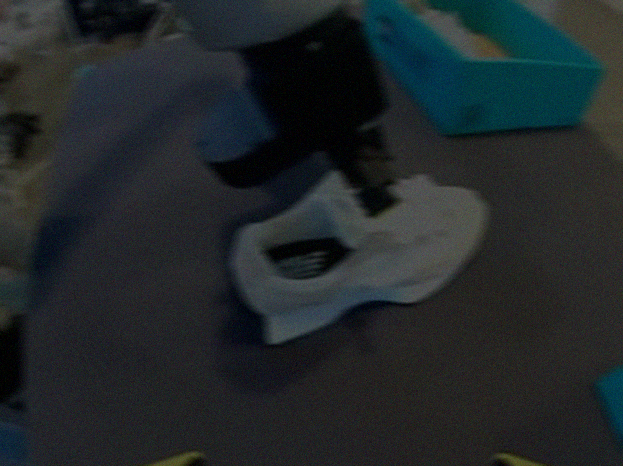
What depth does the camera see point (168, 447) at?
33 centimeters

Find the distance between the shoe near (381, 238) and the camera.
34 centimeters

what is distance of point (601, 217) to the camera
48 centimeters

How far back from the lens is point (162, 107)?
68 centimeters

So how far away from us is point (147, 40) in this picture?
262 centimeters

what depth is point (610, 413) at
31 centimeters

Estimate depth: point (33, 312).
44 centimeters

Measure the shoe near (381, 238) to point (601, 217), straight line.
39 centimeters

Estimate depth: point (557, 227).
47 centimeters

